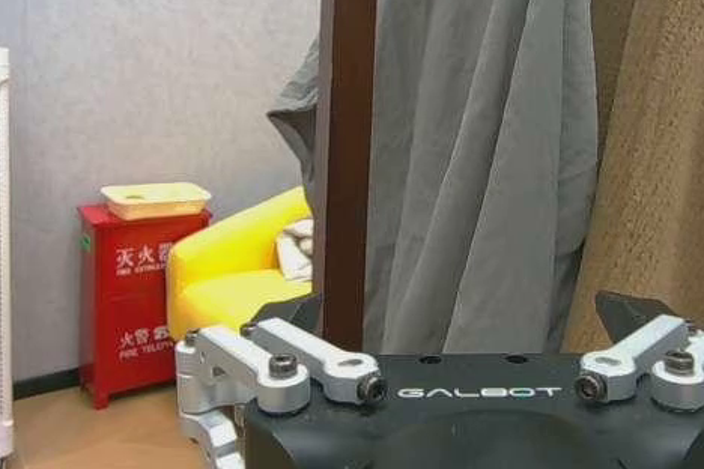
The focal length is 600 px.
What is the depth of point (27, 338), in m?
1.742
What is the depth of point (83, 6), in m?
1.808
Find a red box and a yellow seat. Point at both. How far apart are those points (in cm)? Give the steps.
Red box: pixel (124, 335), depth ~ 165.5 cm
Yellow seat: pixel (224, 275), depth ~ 166.8 cm
Difference in the image plane ~ 32.8 cm
Depth difference = 166.8 - 165.5 = 1.3 cm
Total distance = sqrt(difference in the image plane**2 + depth difference**2) = sqrt(32.8**2 + 1.3**2) = 32.8 cm
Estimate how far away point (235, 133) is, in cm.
214.7
